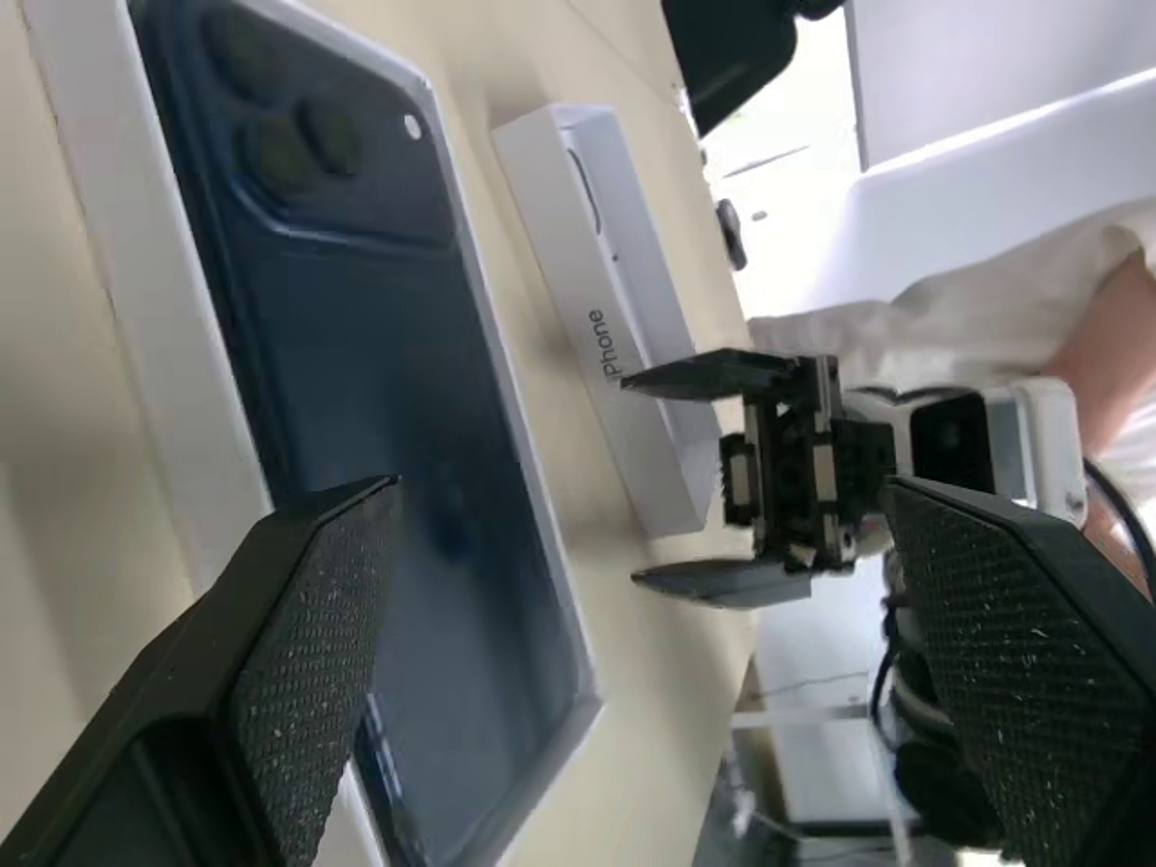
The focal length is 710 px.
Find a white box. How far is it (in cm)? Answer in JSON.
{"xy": [564, 154], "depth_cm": 29.9}
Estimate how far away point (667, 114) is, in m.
0.882
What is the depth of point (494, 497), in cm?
19.1
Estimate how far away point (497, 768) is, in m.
0.155
